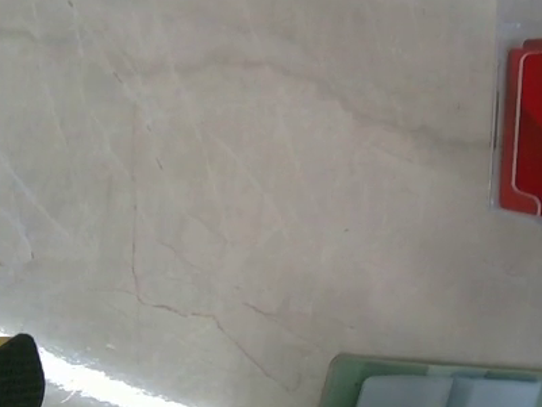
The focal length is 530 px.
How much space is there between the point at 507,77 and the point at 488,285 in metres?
0.117

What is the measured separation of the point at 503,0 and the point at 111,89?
0.197 metres

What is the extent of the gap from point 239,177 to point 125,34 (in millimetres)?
77

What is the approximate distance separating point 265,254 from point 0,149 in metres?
0.120

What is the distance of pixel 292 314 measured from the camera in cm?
26.5

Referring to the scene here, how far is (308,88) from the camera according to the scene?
23.9 cm

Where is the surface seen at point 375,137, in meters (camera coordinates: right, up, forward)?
(0.051, 0.032, 0.255)

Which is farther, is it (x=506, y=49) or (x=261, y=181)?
(x=506, y=49)

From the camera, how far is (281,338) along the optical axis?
0.266 metres

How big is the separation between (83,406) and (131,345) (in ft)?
0.110

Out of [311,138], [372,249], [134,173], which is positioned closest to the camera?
[134,173]

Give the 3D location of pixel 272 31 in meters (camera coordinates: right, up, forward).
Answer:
(0.001, 0.075, 0.228)

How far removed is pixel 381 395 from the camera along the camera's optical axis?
0.946 feet

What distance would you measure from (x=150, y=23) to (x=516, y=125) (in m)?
0.187

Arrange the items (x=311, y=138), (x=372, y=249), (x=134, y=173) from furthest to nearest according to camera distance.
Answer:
(x=372, y=249)
(x=311, y=138)
(x=134, y=173)

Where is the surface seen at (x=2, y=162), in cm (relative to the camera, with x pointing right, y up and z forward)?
(-10.4, 1.6, 20.9)

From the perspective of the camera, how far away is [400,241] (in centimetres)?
27.4

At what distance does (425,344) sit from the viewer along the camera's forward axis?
29.5 cm

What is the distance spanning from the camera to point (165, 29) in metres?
0.214

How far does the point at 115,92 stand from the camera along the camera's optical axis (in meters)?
0.215

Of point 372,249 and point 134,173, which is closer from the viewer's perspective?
point 134,173

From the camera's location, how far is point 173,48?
0.217 metres

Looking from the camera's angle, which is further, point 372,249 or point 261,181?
point 372,249
